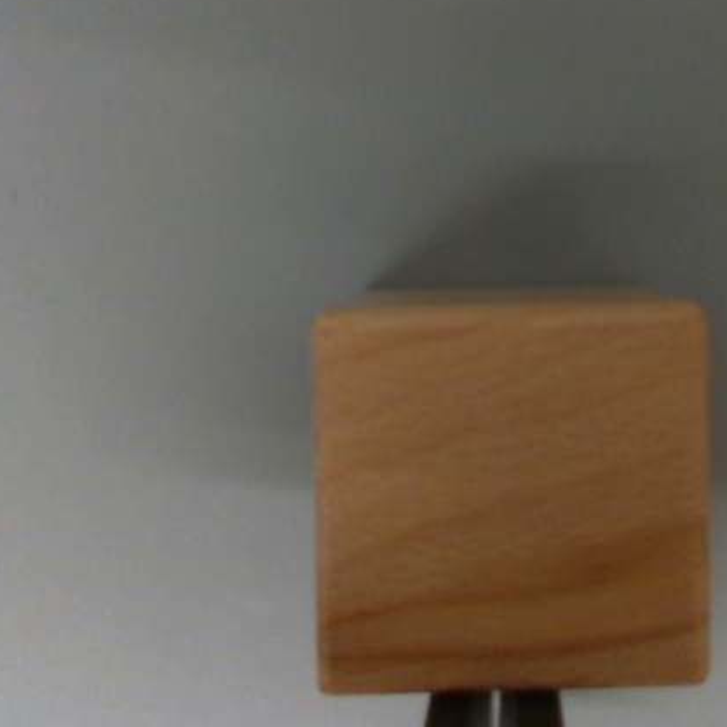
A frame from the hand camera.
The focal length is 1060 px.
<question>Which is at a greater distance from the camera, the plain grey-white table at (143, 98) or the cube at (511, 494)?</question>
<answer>The plain grey-white table</answer>
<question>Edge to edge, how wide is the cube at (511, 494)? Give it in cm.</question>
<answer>Approx. 4.3 cm</answer>
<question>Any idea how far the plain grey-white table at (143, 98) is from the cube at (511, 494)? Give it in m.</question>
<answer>Approx. 0.083 m</answer>
